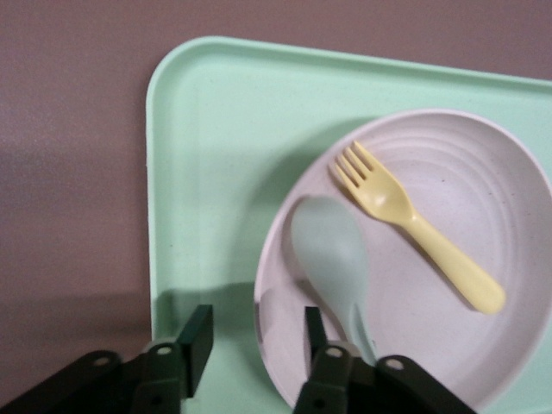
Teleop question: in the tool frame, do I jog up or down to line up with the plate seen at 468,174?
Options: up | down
up
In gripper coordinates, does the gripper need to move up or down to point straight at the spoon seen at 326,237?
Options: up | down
up
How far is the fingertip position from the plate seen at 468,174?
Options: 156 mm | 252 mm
156 mm
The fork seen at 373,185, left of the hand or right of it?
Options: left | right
right
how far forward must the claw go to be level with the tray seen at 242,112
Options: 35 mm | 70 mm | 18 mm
18 mm
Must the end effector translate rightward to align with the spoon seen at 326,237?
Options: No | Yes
Yes
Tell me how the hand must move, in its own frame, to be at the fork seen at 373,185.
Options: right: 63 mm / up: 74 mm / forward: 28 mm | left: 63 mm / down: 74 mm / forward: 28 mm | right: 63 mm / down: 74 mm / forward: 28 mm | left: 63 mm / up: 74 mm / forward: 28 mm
right: 63 mm / up: 74 mm / forward: 28 mm
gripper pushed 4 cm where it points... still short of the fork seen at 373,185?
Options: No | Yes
No
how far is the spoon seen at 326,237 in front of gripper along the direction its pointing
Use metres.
0.016 m
